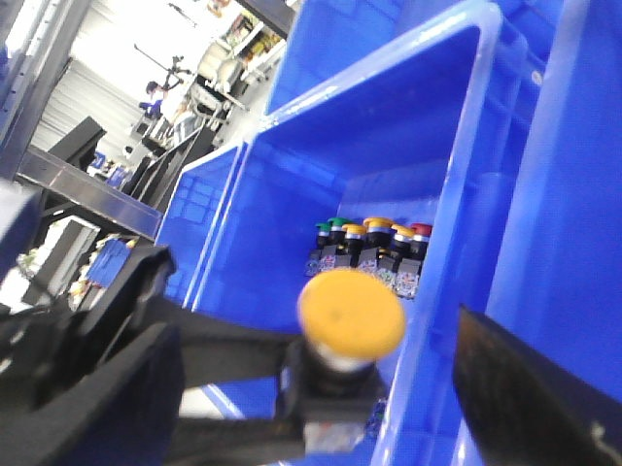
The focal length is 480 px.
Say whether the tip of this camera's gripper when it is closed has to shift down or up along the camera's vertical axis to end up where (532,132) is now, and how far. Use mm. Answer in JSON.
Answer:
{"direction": "up", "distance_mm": 76}

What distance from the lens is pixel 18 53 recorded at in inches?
34.35

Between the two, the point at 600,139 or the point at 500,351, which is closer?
the point at 500,351

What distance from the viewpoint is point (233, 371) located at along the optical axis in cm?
21.6

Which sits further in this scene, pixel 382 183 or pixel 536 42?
pixel 382 183

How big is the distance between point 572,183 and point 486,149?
58 millimetres

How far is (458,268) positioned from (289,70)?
1.524ft

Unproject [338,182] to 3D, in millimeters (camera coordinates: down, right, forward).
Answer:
(-58, 45, 694)

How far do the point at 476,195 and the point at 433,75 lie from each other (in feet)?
0.504

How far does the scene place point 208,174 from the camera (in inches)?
38.68

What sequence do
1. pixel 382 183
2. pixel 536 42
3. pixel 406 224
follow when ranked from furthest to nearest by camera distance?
pixel 382 183 > pixel 406 224 > pixel 536 42

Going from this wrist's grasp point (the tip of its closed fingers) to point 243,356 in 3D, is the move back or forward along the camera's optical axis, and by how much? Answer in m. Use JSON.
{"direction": "forward", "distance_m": 0.096}

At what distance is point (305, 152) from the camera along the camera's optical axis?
0.642 meters

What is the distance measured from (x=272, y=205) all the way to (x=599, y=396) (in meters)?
0.589

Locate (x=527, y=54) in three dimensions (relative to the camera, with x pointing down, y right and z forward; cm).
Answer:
(-10.2, 13.4, 29.5)

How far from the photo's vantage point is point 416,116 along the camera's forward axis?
17.80 inches

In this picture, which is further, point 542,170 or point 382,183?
point 382,183

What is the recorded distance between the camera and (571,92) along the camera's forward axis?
228 mm

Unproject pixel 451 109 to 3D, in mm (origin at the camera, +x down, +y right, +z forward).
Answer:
(-99, 125, 420)

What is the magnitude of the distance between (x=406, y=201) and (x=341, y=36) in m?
0.277

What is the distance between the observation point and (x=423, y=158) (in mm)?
546

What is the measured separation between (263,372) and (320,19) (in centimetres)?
57.7

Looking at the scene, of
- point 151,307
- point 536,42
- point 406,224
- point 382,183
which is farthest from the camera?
point 382,183

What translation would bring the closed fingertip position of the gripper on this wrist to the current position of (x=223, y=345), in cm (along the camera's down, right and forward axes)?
(2.2, -4.0, 9.4)

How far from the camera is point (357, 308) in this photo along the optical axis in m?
0.164

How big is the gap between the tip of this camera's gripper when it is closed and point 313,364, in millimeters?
58

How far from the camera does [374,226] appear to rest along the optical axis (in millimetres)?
545
